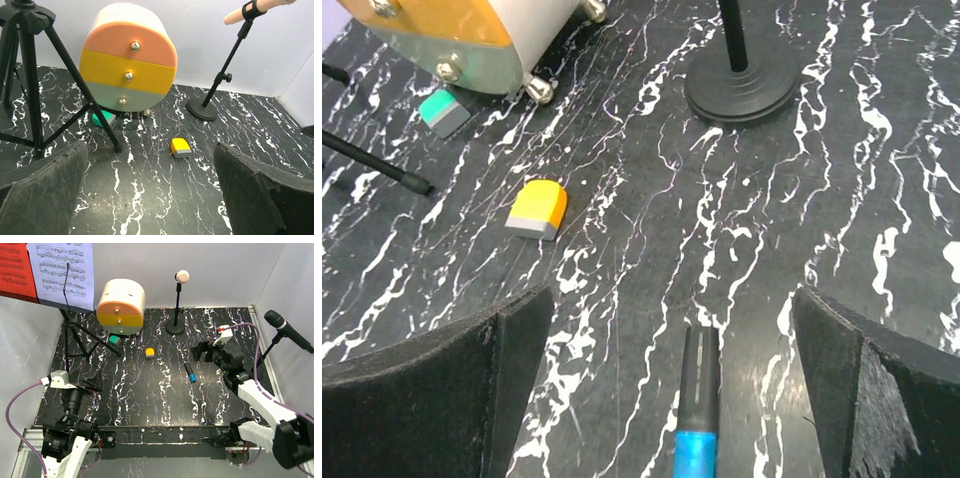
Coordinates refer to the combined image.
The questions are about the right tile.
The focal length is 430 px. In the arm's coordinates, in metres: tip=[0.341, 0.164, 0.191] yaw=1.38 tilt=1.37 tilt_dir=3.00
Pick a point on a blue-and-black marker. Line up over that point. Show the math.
Blue-and-black marker: at (697, 397)
Going straight down, the gripper lands at: (745, 383)
Error right in the image: about -0.030 m
Error up in the image: about -0.011 m
Image right, in the arm's axes = (cos(yaw), sin(yaw)) = (cos(1.38), sin(1.38)) = (0.190, 0.982)
Image up, in the arm's axes = (-sin(yaw), cos(yaw)) = (-0.982, 0.190)
Move = error right * image right + error up * image up = -0.030 * (0.190, 0.982) + (-0.011) * (-0.982, 0.190) = (0.005, -0.032) m
Target = tip + move = (0.341, 0.164) + (0.005, -0.032) = (0.346, 0.132) m
Length of the move = sqrt(0.005^2 + (-0.032)^2) = 0.032 m
Lined up before the move (within 0.02 m)? 0.032 >= 0.02, so no
